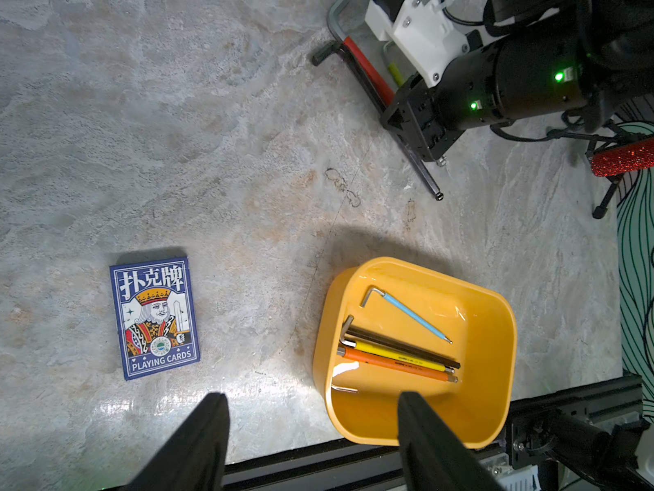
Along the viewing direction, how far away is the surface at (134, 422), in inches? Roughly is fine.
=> The depth is 9 in.
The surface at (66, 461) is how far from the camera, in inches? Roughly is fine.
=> 8 in or so.
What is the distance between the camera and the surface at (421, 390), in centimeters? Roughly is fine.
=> The surface at (421, 390) sits about 36 cm away.
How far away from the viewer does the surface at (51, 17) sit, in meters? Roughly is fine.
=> Looks like 0.23 m.
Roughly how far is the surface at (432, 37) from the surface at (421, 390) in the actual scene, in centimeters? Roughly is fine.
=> It's about 37 cm.
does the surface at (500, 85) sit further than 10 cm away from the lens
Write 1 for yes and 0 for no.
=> 1
